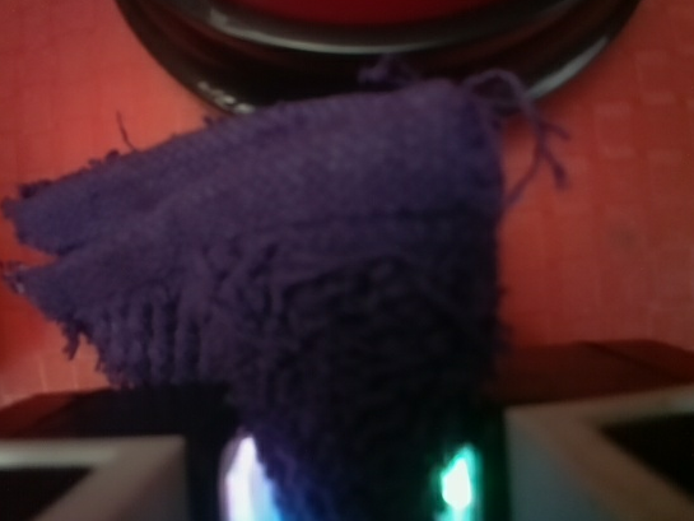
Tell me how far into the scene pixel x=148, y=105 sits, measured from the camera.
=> 7.0 cm
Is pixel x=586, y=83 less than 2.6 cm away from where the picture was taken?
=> no
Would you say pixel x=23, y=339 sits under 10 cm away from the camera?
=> yes
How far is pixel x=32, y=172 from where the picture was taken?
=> 7.1 cm
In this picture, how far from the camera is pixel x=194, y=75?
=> 5.8 cm
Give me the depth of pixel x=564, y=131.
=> 6.5 cm
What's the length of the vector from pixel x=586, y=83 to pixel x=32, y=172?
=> 9.6 cm
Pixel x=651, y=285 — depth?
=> 6.4 cm
